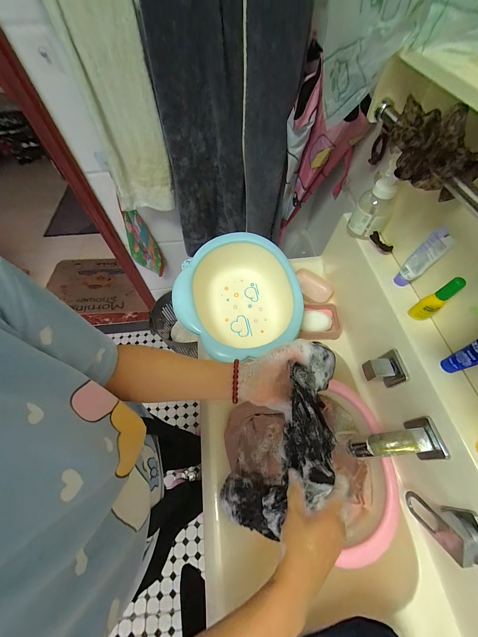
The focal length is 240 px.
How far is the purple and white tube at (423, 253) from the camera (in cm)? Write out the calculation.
Edge pixels: (448, 232), (398, 286)
Physical size ≈ 13.2 cm
Apparent size = √((448 - 398)² + (286 - 232)²) = 74 px
Distance = focal length · physical size / apparent size = 240 · 13.2 / 74 = 42.8 cm
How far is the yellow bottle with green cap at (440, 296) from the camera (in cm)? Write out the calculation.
Edge pixels: (413, 318), (463, 278)
Physical size ≈ 10.6 cm
Apparent size = √((463 - 413)² + (318 - 278)²) = 64 px
Distance = focal length · physical size / apparent size = 240 · 10.6 / 64 = 39.8 cm
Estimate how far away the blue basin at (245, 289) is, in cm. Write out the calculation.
Edge pixels: (171, 296), (302, 297)
Physical size ≈ 32.5 cm
Apparent size = √((302 - 171)² + (297 - 296)²) = 131 px
Distance = focal length · physical size / apparent size = 240 · 32.5 / 131 = 59.5 cm
